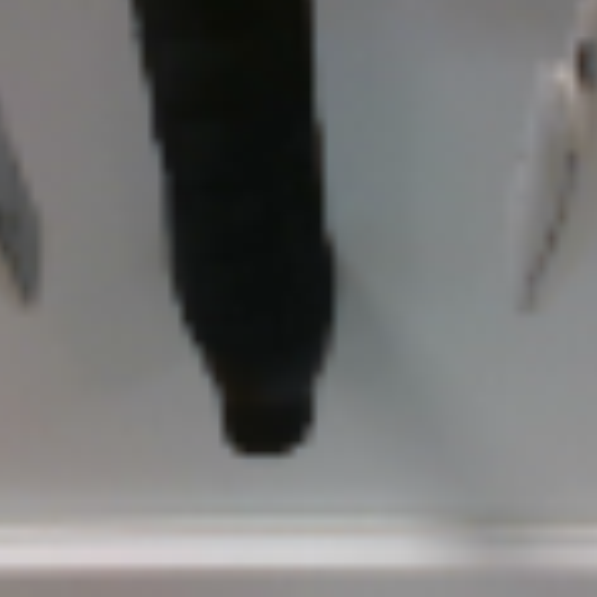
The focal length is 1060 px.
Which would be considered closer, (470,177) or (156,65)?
(156,65)

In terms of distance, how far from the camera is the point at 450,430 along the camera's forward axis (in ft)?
1.077

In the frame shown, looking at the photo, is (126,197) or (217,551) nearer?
(126,197)

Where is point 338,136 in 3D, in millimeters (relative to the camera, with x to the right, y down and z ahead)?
(10, -41, 267)

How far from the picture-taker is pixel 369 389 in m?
0.320

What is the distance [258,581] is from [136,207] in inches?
5.34

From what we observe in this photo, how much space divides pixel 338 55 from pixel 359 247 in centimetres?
5.7

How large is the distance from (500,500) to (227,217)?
184 millimetres

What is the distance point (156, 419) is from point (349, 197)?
10.2cm

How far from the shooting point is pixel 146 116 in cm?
26.7

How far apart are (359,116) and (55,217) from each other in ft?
0.290

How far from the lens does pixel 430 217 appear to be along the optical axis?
28.1cm

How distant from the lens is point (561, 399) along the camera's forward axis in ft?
1.045

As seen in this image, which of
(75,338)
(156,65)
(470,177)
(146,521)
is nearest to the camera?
(156,65)

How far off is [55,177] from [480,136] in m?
0.112

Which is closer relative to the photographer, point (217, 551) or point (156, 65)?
point (156, 65)

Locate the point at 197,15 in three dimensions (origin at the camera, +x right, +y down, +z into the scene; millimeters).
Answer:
(-17, -47, 176)

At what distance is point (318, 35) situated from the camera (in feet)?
0.818

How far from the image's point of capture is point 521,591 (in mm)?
344

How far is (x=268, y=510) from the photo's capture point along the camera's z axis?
13.90 inches

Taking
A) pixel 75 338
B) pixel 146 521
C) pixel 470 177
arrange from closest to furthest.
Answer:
pixel 470 177 < pixel 75 338 < pixel 146 521

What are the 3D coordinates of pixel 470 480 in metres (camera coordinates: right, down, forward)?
(0.055, 0.058, 0.340)

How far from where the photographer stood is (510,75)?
0.255m
